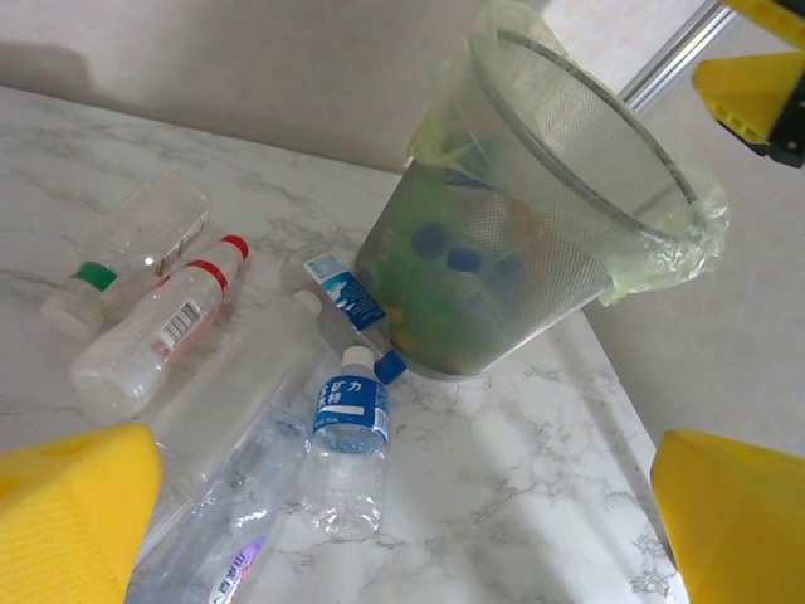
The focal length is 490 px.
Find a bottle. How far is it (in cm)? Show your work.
Position in the image: (132, 246)
Endpoints: (56, 328), (192, 183)
Apparent size = sqrt((192 - 56)^2 + (328 - 183)^2) = 199 px
Actual size: about 16.5 cm
Distance from the camera = focal length * actual size / apparent size = 490 * 16.5 / 199 = 40.6 cm
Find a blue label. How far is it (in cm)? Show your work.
Position in the image: (350, 399)
Endpoints: (318, 401), (388, 411)
Apparent size = sqrt((388 - 318)^2 + (411 - 401)^2) = 71 px
Actual size: about 6.1 cm
Distance from the camera = focal length * actual size / apparent size = 490 * 6.1 / 71 = 42.1 cm
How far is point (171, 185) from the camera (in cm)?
43.9
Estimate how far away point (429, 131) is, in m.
0.419
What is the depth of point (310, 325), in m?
0.442
